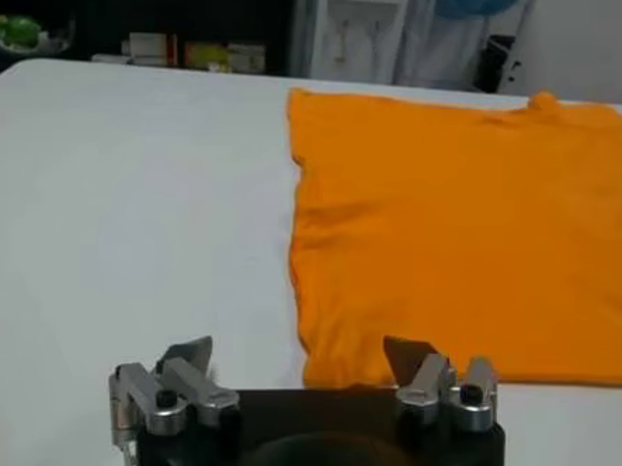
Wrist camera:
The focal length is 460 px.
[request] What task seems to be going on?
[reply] Probably folding or spreading out fabric
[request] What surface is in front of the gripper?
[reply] A white tabletop
[request] Depth to the spot at [503, 228], please. Reply in plain English.
[reply] Roughly 37.5 centimetres from the viewpoint.
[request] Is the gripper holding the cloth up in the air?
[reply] No, the cloth is lying on the table.
[request] What's the spatial distance between the spot at pixel [559, 31] and the spot at [503, 228]? Reply in plain English.
[reply] My estimate is 203.8 centimetres.
